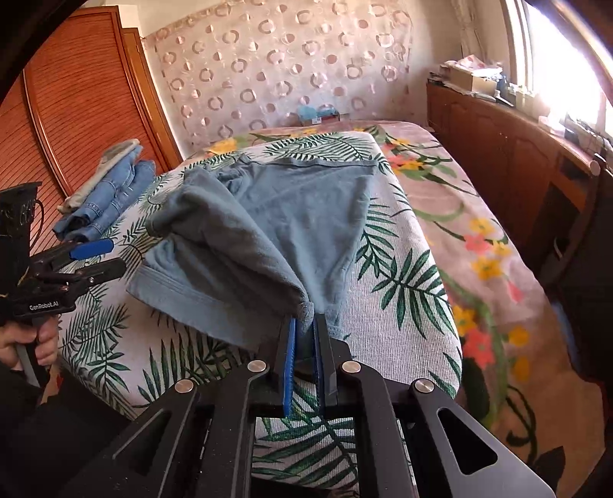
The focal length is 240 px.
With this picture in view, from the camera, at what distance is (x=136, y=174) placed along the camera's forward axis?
43.0cm

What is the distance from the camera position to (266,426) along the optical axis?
11.1 centimetres

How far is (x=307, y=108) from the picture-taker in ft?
5.69

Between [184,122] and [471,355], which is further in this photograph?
[184,122]

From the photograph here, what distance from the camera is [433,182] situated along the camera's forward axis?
71.2 centimetres

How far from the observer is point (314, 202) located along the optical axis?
24.3cm

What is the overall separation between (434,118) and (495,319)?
1897mm

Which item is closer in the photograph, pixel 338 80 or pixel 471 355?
pixel 471 355

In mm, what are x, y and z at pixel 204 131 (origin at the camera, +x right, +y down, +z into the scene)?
(-979, -1266, 1912)

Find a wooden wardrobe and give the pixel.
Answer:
(72, 115)

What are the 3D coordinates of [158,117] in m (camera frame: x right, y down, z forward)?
(-1.412, -1.389, 1.637)

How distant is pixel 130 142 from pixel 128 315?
1.574 ft

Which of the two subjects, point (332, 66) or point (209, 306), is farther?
point (332, 66)

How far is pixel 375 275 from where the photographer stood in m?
0.17

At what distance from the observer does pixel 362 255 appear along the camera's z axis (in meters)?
0.19

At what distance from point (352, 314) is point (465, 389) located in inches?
13.36

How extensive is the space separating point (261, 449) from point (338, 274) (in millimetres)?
130

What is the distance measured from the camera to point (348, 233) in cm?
20.0
